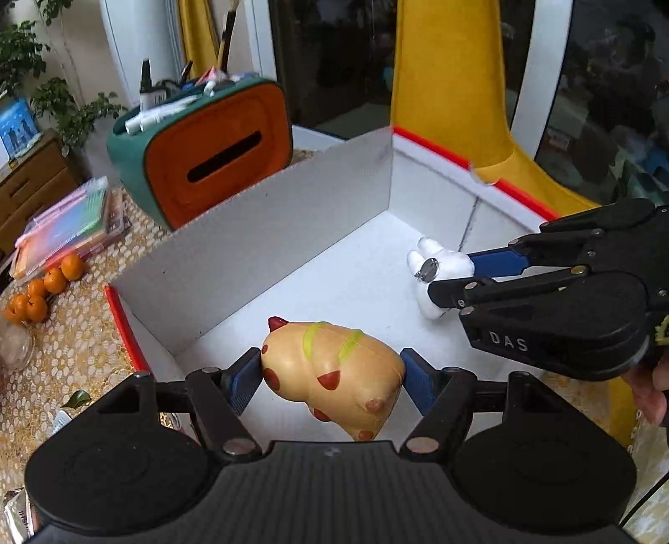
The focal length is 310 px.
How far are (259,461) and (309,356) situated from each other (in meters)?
0.07

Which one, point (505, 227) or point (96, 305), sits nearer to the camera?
point (505, 227)

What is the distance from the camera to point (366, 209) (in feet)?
1.06

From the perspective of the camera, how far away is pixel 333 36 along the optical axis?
4.518 ft

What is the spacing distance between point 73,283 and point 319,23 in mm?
1680

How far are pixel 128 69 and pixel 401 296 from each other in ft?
4.94

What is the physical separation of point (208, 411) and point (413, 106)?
0.42m

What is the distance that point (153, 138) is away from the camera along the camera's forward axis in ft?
0.73

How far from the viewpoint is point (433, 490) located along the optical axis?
46 mm

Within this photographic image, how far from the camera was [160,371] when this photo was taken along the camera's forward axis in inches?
6.64

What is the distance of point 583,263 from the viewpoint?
0.10m

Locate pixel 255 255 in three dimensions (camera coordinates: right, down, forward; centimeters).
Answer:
(-6.2, -1.9, 25.3)

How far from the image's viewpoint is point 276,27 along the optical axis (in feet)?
3.33

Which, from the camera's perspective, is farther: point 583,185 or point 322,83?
point 322,83

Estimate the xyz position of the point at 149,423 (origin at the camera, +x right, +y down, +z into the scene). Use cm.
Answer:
(-4.4, 3.5, 6.0)

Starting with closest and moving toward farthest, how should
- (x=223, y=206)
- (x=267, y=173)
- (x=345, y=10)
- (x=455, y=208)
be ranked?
(x=223, y=206) → (x=455, y=208) → (x=267, y=173) → (x=345, y=10)

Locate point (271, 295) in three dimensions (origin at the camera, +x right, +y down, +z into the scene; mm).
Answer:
(-55, 15, 286)

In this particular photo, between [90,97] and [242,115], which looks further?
[90,97]

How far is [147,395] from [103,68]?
5.536 feet

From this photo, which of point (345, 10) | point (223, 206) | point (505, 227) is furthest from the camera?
point (345, 10)

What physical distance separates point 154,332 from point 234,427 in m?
0.19

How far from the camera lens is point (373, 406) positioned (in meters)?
0.11

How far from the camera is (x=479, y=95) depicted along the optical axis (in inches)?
12.60
